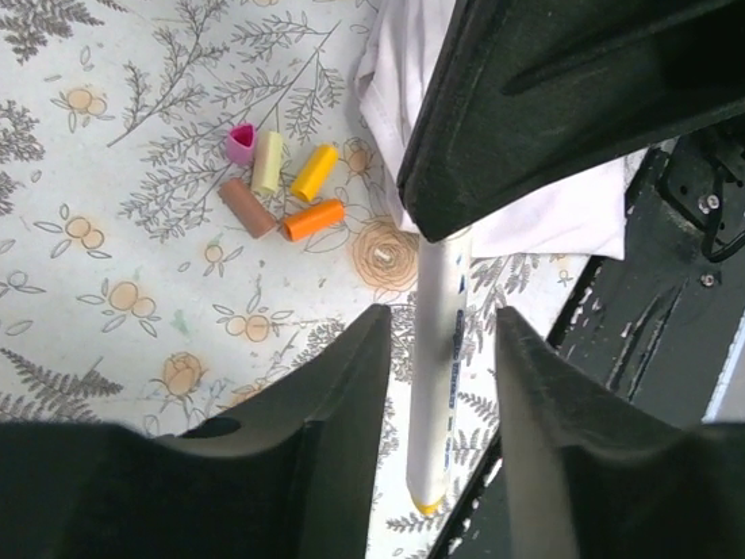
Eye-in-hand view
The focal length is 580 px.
- From the camera's view, is it false that the brownish cap @ (x=256, y=219) is to the left of the gripper?
- No
- Where should a robot be, left or right of the white cloth @ (x=565, y=219), to push it away from the side edge of the picture it's nearest?
- Right
